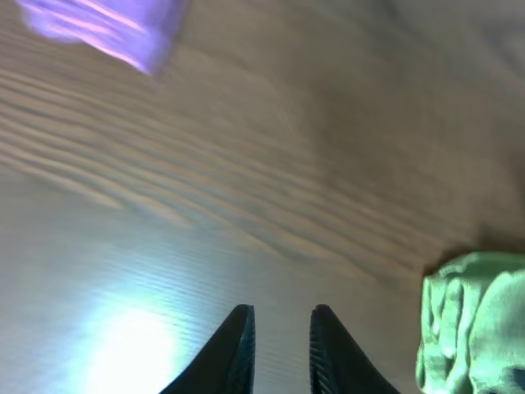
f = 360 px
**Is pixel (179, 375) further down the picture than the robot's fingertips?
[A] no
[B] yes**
B

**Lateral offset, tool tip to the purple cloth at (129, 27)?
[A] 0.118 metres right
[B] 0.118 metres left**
B

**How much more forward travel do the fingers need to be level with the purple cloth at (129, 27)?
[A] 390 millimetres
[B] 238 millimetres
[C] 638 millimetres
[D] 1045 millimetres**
B

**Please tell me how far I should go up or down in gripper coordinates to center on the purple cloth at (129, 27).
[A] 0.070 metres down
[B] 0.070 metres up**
B

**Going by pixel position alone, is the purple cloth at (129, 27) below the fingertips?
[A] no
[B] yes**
A

